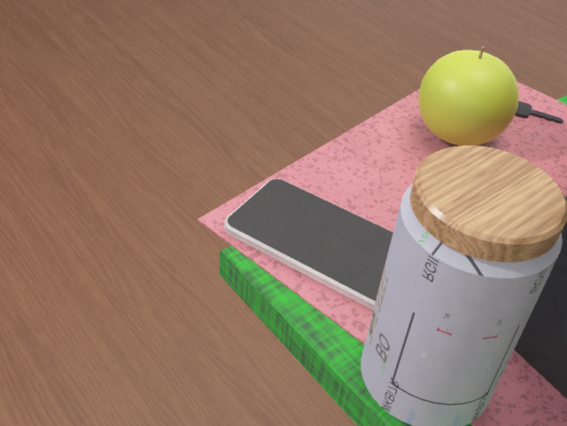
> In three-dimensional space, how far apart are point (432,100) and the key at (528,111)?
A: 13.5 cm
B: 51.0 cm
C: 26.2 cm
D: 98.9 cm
A
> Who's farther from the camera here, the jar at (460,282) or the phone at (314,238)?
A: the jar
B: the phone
B
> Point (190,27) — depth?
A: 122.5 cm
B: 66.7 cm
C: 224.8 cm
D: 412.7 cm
C
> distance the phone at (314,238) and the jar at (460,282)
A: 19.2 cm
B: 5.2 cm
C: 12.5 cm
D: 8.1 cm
A
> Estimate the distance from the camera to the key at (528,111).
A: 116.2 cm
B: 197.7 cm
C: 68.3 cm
C
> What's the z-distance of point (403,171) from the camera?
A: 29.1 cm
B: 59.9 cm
B
